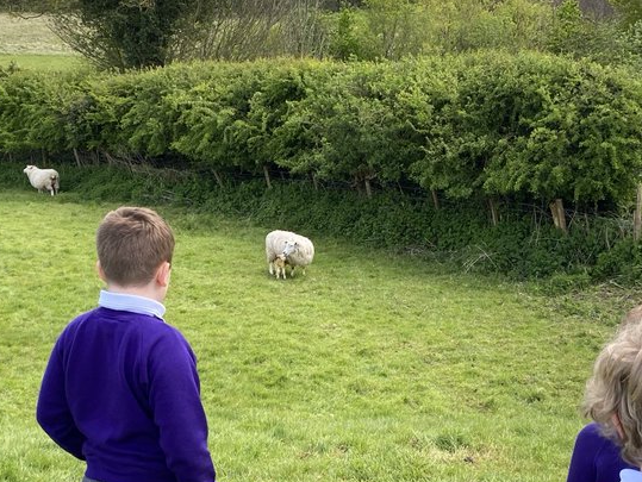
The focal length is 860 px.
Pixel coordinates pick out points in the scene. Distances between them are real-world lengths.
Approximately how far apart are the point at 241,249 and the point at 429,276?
13.4 feet

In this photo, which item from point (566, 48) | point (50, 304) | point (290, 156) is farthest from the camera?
point (566, 48)

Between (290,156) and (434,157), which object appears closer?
(434,157)

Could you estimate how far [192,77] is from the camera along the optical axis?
73.3ft

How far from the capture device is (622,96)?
14259 millimetres

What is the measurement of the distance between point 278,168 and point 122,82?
5.73 meters

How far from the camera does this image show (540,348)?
451 inches

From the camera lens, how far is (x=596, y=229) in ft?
47.9

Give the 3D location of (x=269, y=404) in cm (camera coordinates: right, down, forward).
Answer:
(-56, 180, 939)

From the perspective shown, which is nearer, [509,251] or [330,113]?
[509,251]

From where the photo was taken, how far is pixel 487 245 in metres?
15.6

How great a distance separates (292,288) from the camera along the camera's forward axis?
14596 mm

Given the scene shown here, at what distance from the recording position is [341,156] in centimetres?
1780

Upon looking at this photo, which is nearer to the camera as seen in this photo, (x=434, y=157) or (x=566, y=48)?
(x=434, y=157)

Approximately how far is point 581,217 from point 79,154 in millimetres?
14920

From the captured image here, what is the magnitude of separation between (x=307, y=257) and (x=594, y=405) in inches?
532

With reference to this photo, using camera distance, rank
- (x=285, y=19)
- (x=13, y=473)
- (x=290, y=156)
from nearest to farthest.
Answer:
(x=13, y=473) < (x=290, y=156) < (x=285, y=19)

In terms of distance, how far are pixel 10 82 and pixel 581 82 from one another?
16678 mm

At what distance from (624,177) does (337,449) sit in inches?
355

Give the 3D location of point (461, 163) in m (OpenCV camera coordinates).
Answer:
(2.54, -1.36, 15.74)

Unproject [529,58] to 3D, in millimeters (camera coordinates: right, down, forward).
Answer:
(3665, -3161, 15498)

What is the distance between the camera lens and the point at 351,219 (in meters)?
18.1

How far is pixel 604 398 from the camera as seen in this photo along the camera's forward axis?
6.27 feet
